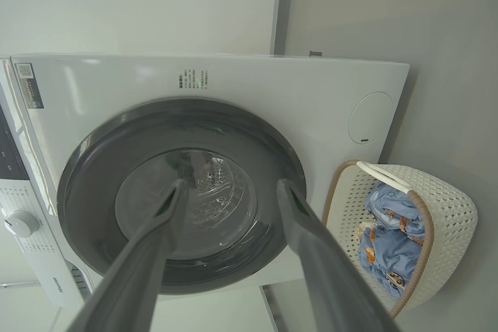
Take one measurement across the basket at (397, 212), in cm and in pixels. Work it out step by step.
Actual size ≈ 23.2 cm
Opposite edges: (360, 161), (446, 280)
Size in pixels = √((446 - 360)² + (280 - 161)²) = 147 px
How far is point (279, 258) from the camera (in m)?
0.586
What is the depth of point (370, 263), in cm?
45.9
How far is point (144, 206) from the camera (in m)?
0.479
